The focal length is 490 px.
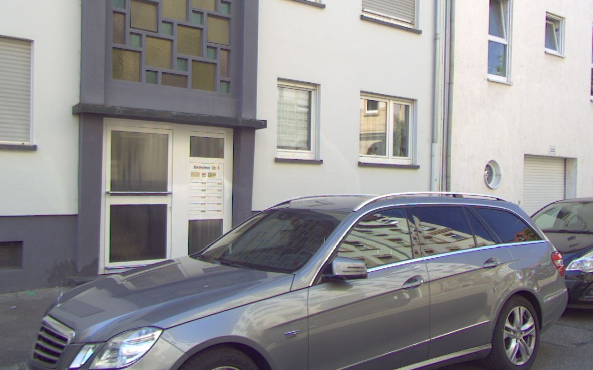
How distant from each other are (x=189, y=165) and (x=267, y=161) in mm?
1485

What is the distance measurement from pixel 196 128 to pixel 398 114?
17.4 ft

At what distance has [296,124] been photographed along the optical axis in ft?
30.8

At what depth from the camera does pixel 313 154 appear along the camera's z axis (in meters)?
9.37

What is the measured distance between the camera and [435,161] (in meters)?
11.5

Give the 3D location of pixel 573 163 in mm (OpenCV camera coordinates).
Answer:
(7951, -610, 15278)

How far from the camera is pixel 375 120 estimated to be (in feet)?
35.9

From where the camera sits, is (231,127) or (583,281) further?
(231,127)

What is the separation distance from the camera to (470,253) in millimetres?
4208

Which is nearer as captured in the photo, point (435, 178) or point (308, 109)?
point (308, 109)

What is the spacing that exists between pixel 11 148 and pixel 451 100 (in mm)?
9284

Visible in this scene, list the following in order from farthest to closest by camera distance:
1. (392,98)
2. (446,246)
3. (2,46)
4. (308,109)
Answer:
(392,98) → (308,109) → (2,46) → (446,246)

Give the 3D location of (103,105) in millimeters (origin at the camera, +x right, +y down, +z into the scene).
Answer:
(-2636, -1040, 6503)

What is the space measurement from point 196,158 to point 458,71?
709 cm

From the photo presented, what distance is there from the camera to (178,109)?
24.5 ft

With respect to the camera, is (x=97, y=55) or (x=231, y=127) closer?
(x=97, y=55)

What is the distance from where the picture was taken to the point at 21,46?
628cm

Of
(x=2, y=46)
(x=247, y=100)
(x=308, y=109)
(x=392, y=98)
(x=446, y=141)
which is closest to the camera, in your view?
(x=2, y=46)

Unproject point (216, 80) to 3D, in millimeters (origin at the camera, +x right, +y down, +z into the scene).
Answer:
(-1341, -1679, 8151)

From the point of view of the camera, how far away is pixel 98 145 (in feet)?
22.4

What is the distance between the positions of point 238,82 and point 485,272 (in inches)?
200

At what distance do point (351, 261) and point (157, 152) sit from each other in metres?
6.02

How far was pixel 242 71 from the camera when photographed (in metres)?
8.02
